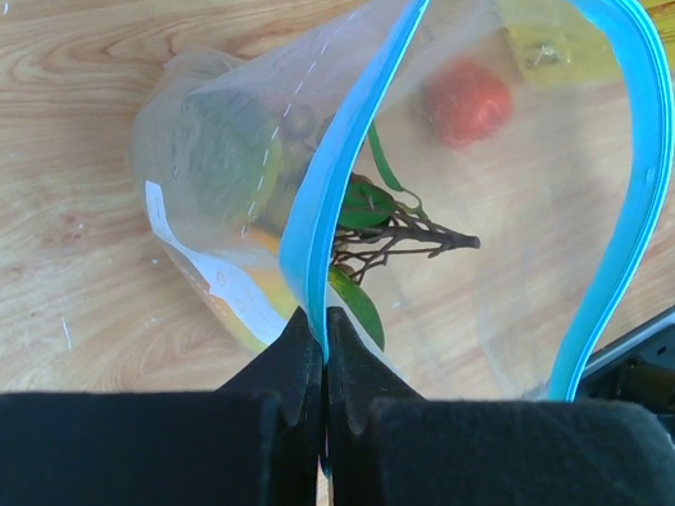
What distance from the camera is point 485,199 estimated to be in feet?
1.472

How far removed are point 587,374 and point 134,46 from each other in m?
0.504

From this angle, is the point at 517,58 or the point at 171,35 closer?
the point at 171,35

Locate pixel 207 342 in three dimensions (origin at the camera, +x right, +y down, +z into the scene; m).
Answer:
(-0.093, 0.063, 0.355)

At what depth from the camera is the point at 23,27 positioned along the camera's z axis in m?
0.293

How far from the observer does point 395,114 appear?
0.404 metres

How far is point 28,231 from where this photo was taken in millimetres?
303

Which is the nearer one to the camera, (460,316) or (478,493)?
(478,493)

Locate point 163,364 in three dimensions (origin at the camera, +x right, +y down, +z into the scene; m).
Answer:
(-0.120, 0.077, 0.344)

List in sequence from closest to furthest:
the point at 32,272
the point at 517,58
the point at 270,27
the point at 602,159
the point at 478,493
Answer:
1. the point at 478,493
2. the point at 32,272
3. the point at 270,27
4. the point at 517,58
5. the point at 602,159

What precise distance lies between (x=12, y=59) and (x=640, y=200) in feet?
1.106

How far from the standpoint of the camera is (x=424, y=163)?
1.374 feet

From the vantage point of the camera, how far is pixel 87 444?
1.26 inches

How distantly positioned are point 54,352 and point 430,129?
325mm

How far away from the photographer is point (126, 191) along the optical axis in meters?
0.325

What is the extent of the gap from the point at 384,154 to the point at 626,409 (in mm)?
378

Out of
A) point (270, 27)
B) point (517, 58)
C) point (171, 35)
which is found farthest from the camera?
point (517, 58)

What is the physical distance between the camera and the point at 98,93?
0.313 metres

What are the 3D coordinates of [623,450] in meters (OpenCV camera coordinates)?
(0.019, 0.013, 0.033)

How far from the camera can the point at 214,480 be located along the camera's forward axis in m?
0.031

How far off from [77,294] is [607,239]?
49.1 centimetres
